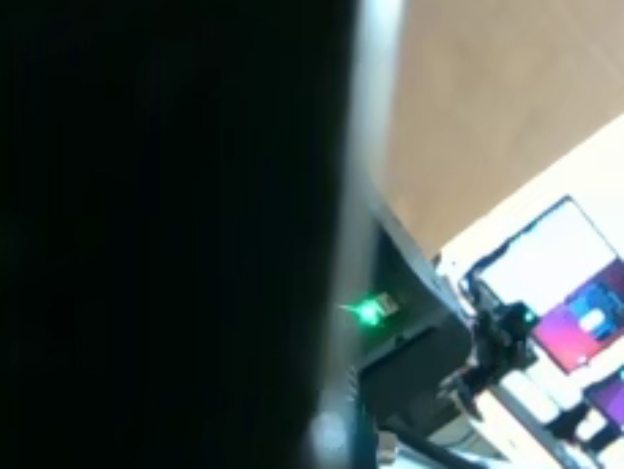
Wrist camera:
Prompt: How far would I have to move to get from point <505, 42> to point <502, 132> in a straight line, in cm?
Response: Somewhere around 8.5 centimetres.

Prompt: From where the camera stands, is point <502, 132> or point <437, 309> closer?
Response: The closer one is point <437, 309>.

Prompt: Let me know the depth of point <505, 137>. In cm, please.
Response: It's about 87.1 centimetres away.

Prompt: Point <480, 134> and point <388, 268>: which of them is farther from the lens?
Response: Point <480, 134> is farther.

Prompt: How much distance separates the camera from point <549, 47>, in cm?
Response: Depth: 83.4 centimetres.

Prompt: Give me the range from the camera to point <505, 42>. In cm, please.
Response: Around 82.8 centimetres.

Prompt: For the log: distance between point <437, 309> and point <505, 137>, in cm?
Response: Around 66.3 centimetres, point to point.

